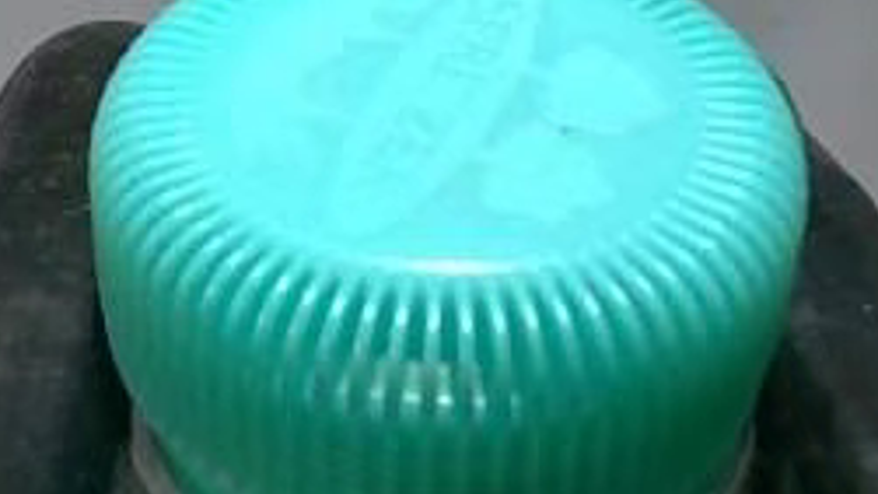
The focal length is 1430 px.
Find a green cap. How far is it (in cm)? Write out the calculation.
Location: (452, 194)
Edges: (99, 273), (792, 273)
Apparent span = 792 - 99 = 693 px
Actual span ≈ 3.0 cm
Distance from the camera = focal length * actual span / apparent span = 1430 * 3.0 / 693 = 6.2 cm
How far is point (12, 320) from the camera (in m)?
0.063
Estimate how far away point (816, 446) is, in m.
0.061
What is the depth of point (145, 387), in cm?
6.2
